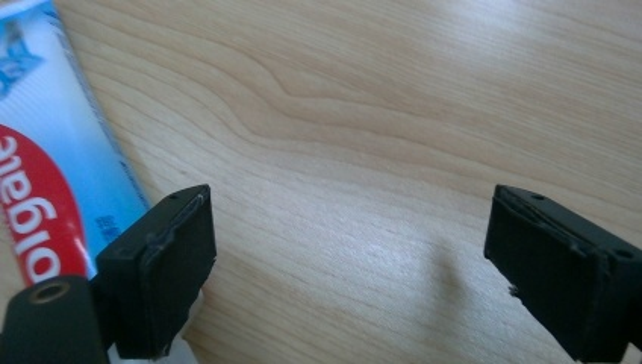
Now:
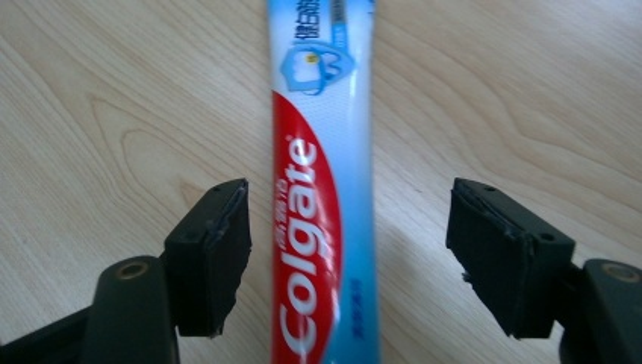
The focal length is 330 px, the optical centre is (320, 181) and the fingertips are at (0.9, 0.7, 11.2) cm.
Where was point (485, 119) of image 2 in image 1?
[251, 88]
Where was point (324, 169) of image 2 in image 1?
[31, 154]
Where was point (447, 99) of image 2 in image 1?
[212, 78]
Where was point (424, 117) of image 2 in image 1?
[189, 100]
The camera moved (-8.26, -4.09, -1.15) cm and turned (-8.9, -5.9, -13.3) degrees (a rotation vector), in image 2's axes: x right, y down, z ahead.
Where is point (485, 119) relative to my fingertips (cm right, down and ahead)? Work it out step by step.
Same point in image 1: (251, 88)
Lens distortion: small
With the camera's turn undone = (251, 88) rotated by (8.9, 5.9, 13.3) degrees = (313, 21)
Disparity in x = 313 − 485 = -172 px
Pixels from centre = 313 − 320 = -7 px
Depth = (focal length × move right − pixels from centre × move ahead) ÷ disparity = (330 × (-8.26) − (-7) × (-1.15)) ÷ (-172) = (-2725.8 − 8.05) ÷ (-172) = -2733.85 ÷ (-172) = 15.9 cm
Right of the camera = (x − centre x) × depth ÷ focal length = (485 − 320) × 15.9 ÷ 330 = 8.0 cm
Down from the camera = (y − centre y) × depth ÷ focal length = (119 − 181) × 15.9 ÷ 330 = -3.0 cm
Offset = (right, down, depth) − fingertips = (8.0, -3.0, 15.9) − (0.9, 0.7, 11.2) = (7.1, -3.7, 4.7) cm
Between the fingers? no
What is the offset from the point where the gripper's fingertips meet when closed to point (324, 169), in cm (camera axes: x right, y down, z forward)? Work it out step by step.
Same point in image 1: (31, 154)
Lens distortion: small
With the camera's turn undone = (31, 154) rotated by (8.9, 5.9, 13.3) degrees = (95, 46)
Disparity in x = 95 − 324 = -229 px
Pixels from centre = 95 − 320 = -225 px
Depth = (focal length × move right − pixels from centre × move ahead) ÷ disparity = (330 × (-8.26) − (-225) × (-1.15)) ÷ (-229) = (-2725.8 − 258.75) ÷ (-229) = -2984.55 ÷ (-229) = 13.0 cm
Right of the camera = (x − centre x) × depth ÷ focal length = (324 − 320) × 13.0 ÷ 330 = 0.2 cm
Down from the camera = (y − centre y) × depth ÷ focal length = (169 − 181) × 13.0 ÷ 330 = -0.5 cm
Offset = (right, down, depth) − fingertips = (0.2, -0.5, 13.0) − (0.9, 0.7, 11.2) = (-0.7, -1.2, 1.8) cm
Between the fingers? no
